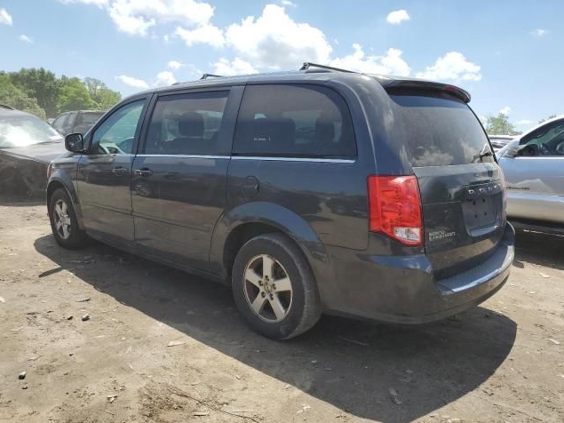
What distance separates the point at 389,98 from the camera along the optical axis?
116 inches

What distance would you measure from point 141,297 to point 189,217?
1.03 meters

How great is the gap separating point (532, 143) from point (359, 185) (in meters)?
4.20

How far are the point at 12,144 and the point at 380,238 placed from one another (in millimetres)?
8945

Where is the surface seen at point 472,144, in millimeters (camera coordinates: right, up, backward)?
(1394, 490, -3369)

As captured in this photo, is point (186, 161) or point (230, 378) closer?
point (230, 378)

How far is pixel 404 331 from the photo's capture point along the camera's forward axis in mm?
3577

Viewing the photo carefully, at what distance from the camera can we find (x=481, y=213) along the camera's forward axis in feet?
10.5

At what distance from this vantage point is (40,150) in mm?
8995

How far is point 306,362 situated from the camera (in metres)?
3.09

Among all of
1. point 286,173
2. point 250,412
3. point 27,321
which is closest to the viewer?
point 250,412

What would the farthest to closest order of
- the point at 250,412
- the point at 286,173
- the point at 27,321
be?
the point at 27,321 → the point at 286,173 → the point at 250,412

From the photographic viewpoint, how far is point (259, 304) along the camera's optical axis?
339 cm

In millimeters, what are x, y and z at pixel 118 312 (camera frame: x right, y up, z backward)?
(-1381, -852, -3895)

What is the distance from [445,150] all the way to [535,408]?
1627 millimetres

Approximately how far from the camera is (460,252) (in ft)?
9.78

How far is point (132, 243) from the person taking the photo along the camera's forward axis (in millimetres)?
4460

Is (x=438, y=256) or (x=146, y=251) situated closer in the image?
(x=438, y=256)

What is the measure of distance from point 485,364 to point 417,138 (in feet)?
5.22

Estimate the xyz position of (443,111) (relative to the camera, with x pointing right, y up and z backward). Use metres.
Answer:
(1.13, 0.70, -3.24)

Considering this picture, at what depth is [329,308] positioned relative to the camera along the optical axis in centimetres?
303

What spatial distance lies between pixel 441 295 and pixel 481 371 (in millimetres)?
682

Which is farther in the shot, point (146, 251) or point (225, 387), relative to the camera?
point (146, 251)
